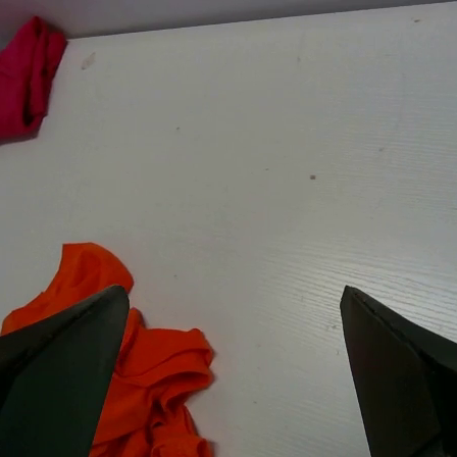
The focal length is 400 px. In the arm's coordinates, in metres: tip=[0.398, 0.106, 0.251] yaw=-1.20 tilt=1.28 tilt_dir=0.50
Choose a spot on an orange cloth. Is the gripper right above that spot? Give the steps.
Orange cloth: at (147, 446)
Spot straight below the gripper: (352, 358)
Offset right in the picture ≈ -0.186 m
Offset up in the picture ≈ -0.076 m
Picture right, in the arm's axes = (cos(yaw), sin(yaw)) = (cos(-1.20), sin(-1.20)) = (0.362, -0.932)
Picture up, in the arm's axes = (-sin(yaw), cos(yaw)) = (0.932, 0.362)
Move = offset right × picture right + offset up × picture up = -0.186 × (0.362, -0.932) + (-0.076) × (0.932, 0.362) = (-0.138, 0.146) m
Target = tip + move = (0.398, 0.106) + (-0.138, 0.146) = (0.260, 0.252) m
Distance to move = √((-0.138)² + 0.146²) = 0.201 m
Lined up (within 0.02 m)? 0.201 ≥ 0.02, so no
